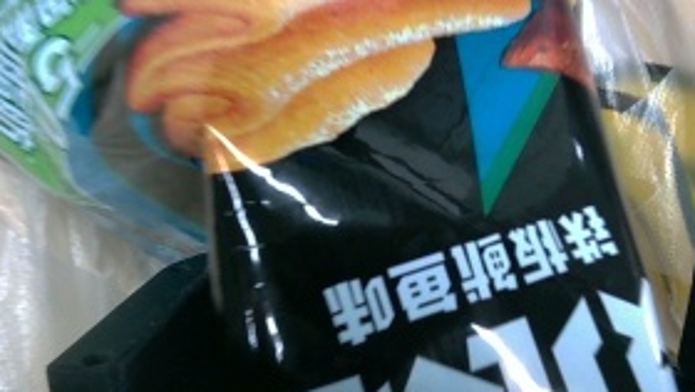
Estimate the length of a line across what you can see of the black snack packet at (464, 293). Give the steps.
Real span ~ 4.8 cm
Endpoints: (222, 312), (645, 279)
Span in pixels = sqrt((645 - 222)**2 + (312 - 279)**2) = 424 px
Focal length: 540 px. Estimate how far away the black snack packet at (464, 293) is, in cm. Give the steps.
Depth = focal length * real span / span in pixels = 540 * 4.8 / 424 = 6.1 cm
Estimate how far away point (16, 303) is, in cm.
13.8
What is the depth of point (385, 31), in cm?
6.8
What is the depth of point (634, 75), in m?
0.17
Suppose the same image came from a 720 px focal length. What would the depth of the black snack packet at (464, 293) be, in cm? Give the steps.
Depth = focal length * real span / span in pixels = 720 * 4.8 / 424 = 8.2 cm
